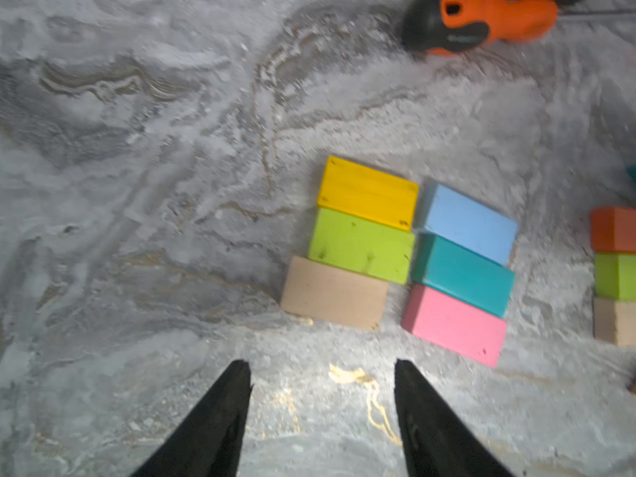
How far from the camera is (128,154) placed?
154 mm

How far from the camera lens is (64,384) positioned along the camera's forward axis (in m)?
0.15

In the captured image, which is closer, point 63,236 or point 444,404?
point 444,404

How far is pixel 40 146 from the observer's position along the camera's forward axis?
0.487 feet

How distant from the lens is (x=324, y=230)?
154 mm

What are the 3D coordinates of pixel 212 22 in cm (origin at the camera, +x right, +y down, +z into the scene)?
(-6.6, -12.6, 16.1)

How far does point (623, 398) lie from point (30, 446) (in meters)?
0.38

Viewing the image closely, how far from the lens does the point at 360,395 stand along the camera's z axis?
17.2 cm

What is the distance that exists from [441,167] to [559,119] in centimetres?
10.5

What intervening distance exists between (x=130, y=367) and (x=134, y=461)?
48 millimetres

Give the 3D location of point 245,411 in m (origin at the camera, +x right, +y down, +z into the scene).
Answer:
(-0.025, 0.055, 0.095)

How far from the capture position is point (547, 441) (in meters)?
0.19

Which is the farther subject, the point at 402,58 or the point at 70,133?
the point at 402,58

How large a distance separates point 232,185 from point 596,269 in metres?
0.26

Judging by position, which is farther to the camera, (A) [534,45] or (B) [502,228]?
(A) [534,45]

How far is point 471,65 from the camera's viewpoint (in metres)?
0.18

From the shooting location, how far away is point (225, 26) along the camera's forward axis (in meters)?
0.16

